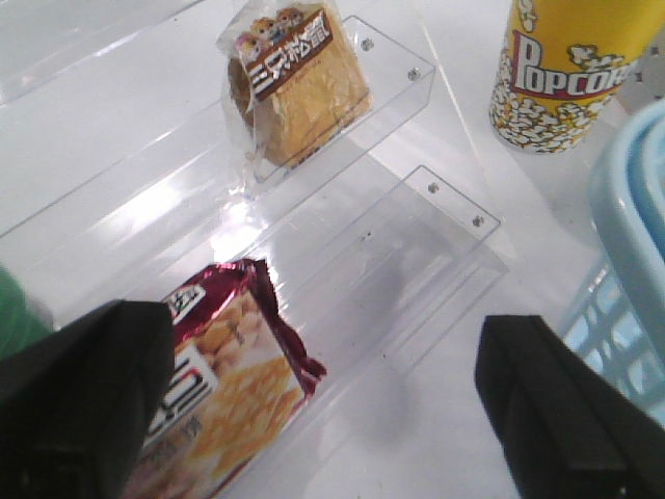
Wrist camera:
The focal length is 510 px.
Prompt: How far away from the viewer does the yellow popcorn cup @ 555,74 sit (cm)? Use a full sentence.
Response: Along the camera's viewing axis, the yellow popcorn cup @ 555,74 is 37.5 cm out.

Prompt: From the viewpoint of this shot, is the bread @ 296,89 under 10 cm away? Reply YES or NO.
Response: NO

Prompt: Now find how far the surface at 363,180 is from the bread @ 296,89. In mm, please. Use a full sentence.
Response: Measured point to point, the bread @ 296,89 and the surface at 363,180 are 179 mm apart.

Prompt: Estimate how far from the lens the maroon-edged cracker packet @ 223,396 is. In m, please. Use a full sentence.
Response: The depth of the maroon-edged cracker packet @ 223,396 is 0.264 m.

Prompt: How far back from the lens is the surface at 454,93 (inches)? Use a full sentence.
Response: In this image, the depth of the surface at 454,93 is roughly 19.5 in.

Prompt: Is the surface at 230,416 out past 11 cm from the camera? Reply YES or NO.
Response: YES

